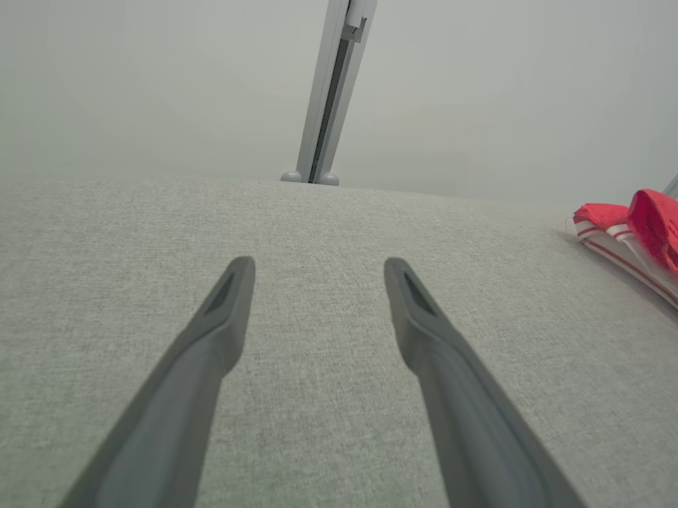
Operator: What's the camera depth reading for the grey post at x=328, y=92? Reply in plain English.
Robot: 579 mm or so.
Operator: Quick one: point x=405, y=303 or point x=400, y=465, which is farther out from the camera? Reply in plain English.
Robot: Point x=400, y=465 is the more distant one.
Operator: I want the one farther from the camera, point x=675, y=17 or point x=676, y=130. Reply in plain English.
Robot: Point x=676, y=130, I'd say.
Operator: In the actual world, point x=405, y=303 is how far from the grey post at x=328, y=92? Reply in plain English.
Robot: Approximately 574 mm.
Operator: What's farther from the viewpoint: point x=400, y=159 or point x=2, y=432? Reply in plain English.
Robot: I'd go with point x=400, y=159.
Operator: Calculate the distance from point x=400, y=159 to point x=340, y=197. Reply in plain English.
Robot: Roughly 400 mm.
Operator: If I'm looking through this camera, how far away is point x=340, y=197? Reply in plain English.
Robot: It's 333 mm away.
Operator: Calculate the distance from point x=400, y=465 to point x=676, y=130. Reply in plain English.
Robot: That's roughly 1146 mm.
